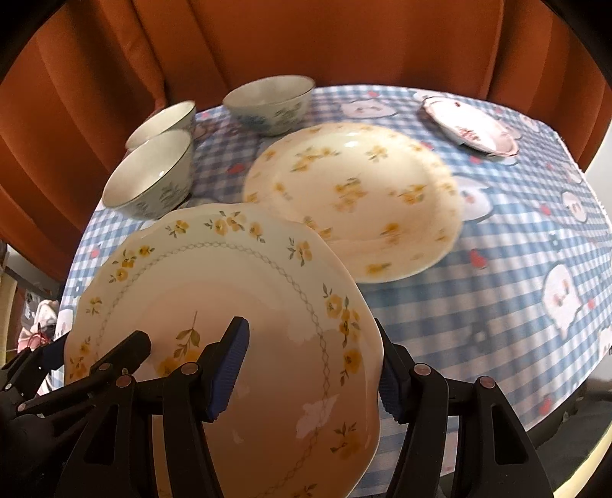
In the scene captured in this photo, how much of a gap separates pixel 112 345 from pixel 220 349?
4.56 inches

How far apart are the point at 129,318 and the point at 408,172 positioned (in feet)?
0.941

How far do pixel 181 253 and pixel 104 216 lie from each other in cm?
29.3

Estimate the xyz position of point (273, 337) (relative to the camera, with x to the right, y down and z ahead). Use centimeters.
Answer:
(-1.7, 4.1, 12.5)

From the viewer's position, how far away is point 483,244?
192 mm

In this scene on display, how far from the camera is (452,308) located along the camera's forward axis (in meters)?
0.168

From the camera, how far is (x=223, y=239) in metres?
0.141

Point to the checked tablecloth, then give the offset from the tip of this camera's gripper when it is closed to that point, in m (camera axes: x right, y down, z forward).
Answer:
[497,268], offset (0.192, -0.031, 0.048)

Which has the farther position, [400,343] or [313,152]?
[313,152]

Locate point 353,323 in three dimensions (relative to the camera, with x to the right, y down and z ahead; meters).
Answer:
(0.021, 0.026, 0.098)

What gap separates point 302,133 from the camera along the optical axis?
242mm

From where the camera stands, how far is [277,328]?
126 mm

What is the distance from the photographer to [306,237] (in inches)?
4.85

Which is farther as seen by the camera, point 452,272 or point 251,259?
point 452,272

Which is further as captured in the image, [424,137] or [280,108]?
[424,137]

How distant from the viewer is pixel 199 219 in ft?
0.461

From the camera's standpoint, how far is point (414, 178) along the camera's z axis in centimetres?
21.4
